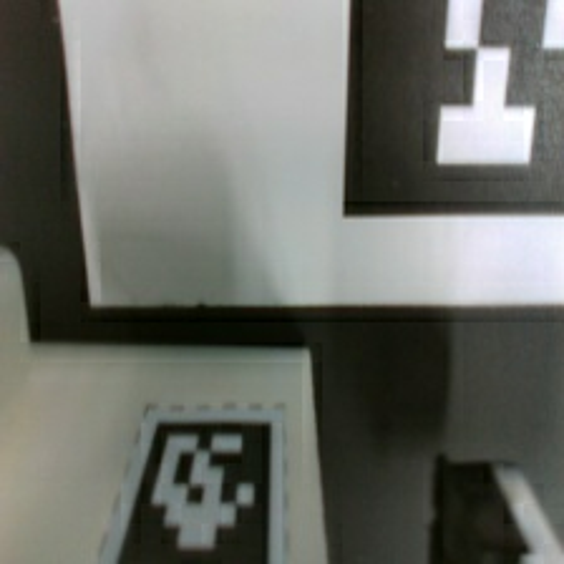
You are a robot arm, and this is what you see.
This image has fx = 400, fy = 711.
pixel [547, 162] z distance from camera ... 3.2 inches
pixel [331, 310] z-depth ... 3.4 inches
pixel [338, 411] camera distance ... 3.6 inches
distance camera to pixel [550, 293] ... 3.4 inches
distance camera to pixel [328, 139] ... 3.1 inches
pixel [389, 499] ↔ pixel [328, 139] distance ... 2.0 inches
